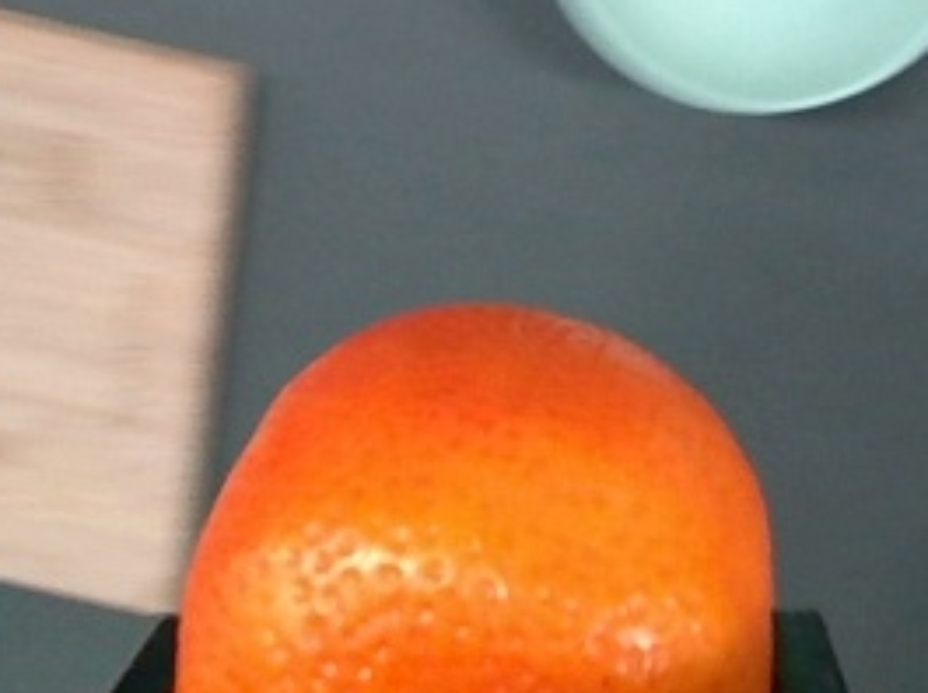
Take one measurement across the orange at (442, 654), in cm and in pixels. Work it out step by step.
Actual size ~ 6.1 cm
Edge pixels: (181, 647), (769, 664)
Apparent size = sqrt((769 - 181)**2 + (664 - 647)**2) = 588 px
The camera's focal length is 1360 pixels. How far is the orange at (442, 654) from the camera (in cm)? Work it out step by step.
Distance from the camera = focal length * actual size / apparent size = 1360 * 6.1 / 588 = 14.1 cm
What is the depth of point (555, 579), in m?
0.13
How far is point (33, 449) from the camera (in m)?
0.54
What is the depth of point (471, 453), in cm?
14.0
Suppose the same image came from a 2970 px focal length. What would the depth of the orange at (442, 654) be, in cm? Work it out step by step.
Distance from the camera = focal length * actual size / apparent size = 2970 * 6.1 / 588 = 30.8 cm
